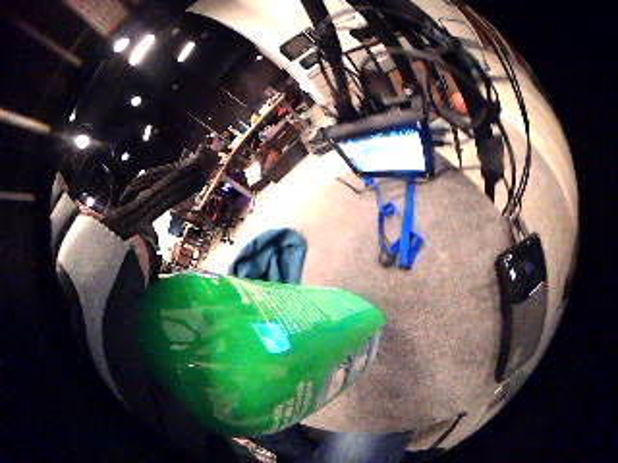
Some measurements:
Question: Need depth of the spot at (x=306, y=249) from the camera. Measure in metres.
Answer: about 0.261 m

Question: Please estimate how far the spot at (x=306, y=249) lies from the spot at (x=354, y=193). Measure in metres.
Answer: about 0.132 m

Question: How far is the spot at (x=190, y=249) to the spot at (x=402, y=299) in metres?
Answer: about 4.084 m

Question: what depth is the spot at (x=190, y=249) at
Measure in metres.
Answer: about 2.784 m

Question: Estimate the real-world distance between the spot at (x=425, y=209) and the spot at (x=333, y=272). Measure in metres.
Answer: about 0.156 m

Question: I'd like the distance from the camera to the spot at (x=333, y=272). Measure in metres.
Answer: about 0.210 m

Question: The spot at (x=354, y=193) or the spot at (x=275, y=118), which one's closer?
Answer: the spot at (x=354, y=193)

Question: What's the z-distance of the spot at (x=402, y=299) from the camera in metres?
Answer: about 0.135 m

